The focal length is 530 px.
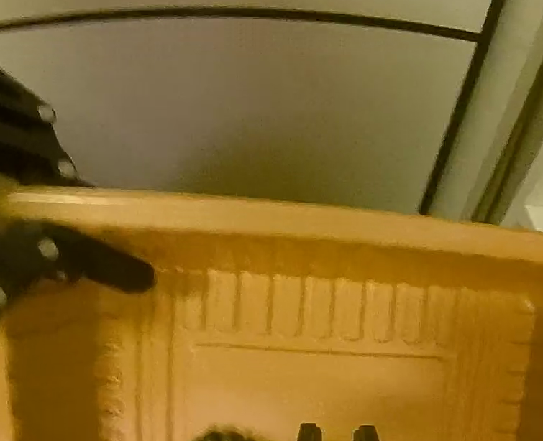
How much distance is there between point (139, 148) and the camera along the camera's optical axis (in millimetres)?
544

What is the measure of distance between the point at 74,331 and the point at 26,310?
0.034m

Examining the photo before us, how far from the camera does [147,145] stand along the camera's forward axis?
1.779ft

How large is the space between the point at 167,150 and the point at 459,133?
29.9 centimetres

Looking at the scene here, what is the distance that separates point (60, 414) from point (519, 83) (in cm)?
41.0

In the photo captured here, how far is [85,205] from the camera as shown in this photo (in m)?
0.176

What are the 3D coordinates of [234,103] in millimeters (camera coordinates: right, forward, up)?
(-37, 505, 112)

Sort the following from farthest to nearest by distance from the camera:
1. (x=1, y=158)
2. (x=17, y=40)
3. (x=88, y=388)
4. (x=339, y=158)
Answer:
(x=339, y=158), (x=17, y=40), (x=88, y=388), (x=1, y=158)

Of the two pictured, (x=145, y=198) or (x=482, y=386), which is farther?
(x=482, y=386)

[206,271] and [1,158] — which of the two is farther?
[206,271]

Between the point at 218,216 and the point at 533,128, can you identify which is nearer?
the point at 218,216

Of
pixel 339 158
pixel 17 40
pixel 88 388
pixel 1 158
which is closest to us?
pixel 1 158

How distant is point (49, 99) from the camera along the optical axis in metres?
0.492

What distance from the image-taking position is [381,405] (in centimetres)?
23.7

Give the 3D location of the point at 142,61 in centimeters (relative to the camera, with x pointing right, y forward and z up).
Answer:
(-12.0, 47.1, 14.9)

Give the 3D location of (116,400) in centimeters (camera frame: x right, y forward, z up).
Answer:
(-7.5, 23.5, -8.2)

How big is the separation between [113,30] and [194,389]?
0.342m

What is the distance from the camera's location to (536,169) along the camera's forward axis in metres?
0.283

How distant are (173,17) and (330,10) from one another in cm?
13.4

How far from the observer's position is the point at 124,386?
0.236 metres

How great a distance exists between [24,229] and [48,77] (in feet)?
1.193

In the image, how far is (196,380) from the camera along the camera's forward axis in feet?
0.780

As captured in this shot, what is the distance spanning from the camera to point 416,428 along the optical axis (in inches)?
9.32
